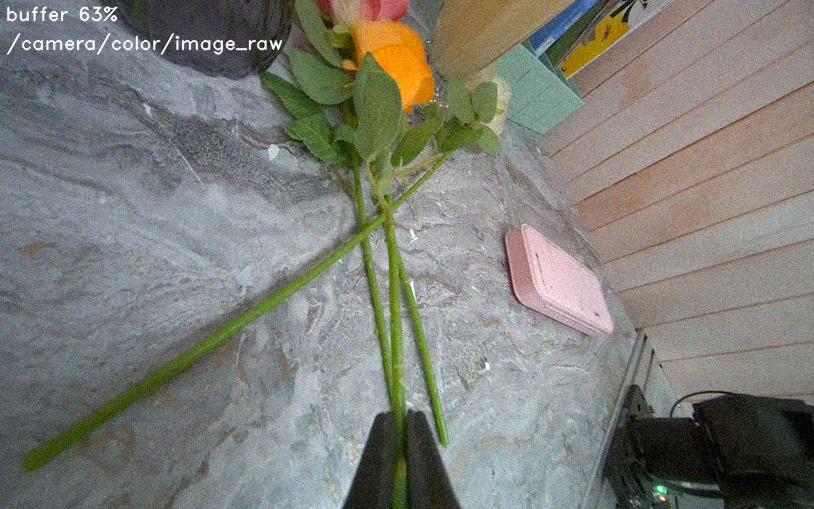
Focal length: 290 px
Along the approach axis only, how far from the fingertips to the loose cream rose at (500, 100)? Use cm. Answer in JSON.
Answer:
{"value_cm": 34.9}
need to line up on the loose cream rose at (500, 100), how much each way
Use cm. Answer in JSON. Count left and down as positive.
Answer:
{"left_cm": -12.9, "down_cm": -9.4}
